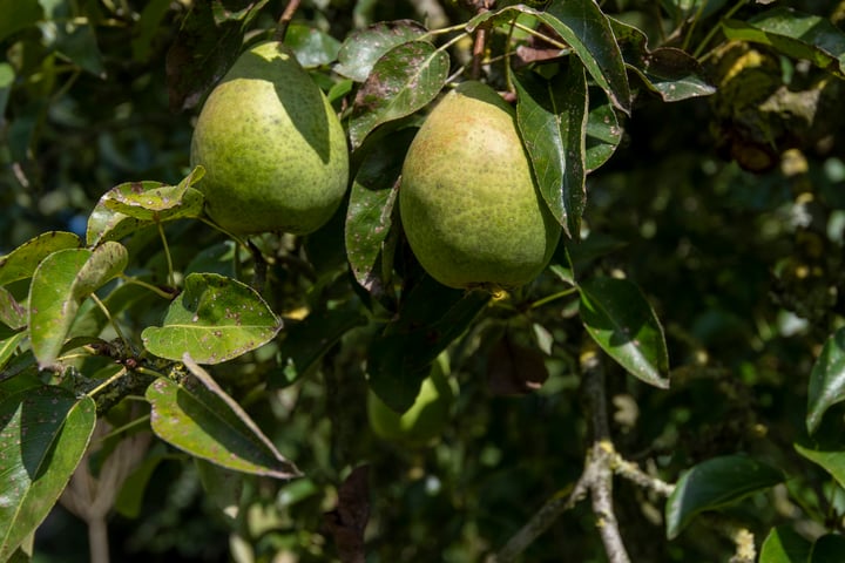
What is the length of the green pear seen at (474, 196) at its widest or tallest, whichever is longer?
0.082 m
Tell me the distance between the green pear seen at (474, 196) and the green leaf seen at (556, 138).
0.044 m
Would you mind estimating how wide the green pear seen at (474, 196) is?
0.055 m
